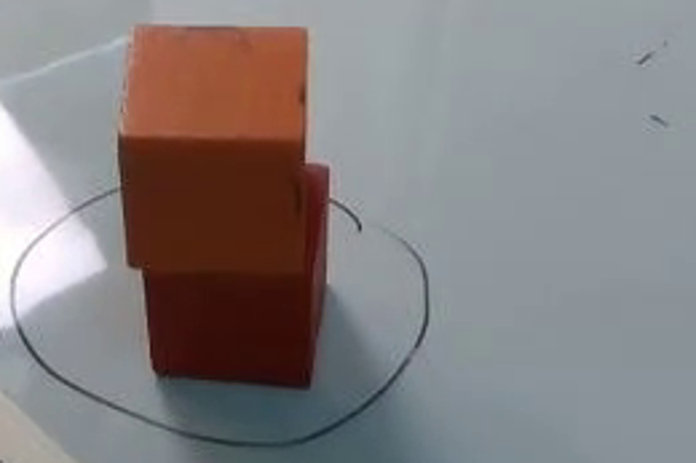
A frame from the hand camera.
Q1. How wide does the orange cube at x=218, y=145 measure? Reply in plain English.
A1. To grasp the orange cube at x=218, y=145, the gripper must open about 4.9 centimeters.

Q2. How far is the orange cube at x=218, y=145 from where the picture was taken? Reply in plain English.
A2. Along the camera's viewing axis, the orange cube at x=218, y=145 is 43.1 centimeters out.

Q3. Depth of the red-orange cube at x=239, y=317 from the viewer? Reply in plain English.
A3. The range from the camera to the red-orange cube at x=239, y=317 is 48.2 centimeters.

